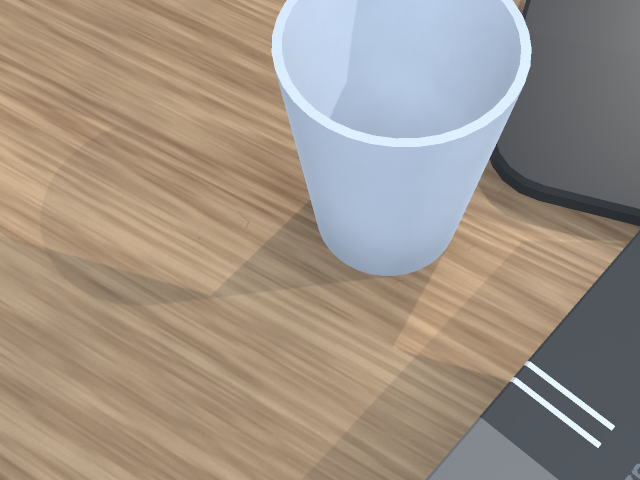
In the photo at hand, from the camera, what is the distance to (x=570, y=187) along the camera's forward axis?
0.349 m

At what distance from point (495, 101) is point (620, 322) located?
8.0cm

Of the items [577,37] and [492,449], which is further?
[577,37]

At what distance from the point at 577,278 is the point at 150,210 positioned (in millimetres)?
163

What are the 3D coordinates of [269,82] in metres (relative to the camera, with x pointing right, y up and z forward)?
(-0.021, 0.066, 0.390)

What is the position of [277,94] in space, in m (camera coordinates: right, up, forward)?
(-0.018, 0.060, 0.387)

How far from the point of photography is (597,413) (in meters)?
0.249

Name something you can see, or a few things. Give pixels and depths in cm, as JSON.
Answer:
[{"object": "cup", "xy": [396, 95], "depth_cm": 33.8}]

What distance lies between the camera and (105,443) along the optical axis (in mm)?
312

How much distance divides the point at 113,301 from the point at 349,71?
11.9 centimetres

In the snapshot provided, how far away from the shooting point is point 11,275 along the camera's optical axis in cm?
34.6

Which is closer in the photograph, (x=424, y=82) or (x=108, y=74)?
(x=424, y=82)

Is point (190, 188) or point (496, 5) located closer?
point (496, 5)

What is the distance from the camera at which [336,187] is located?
0.949 feet

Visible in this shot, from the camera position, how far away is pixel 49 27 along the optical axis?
40.8 cm

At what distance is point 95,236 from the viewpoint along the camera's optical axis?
13.91 inches

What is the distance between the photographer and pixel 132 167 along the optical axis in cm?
36.9

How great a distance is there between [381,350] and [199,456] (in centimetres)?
7.2
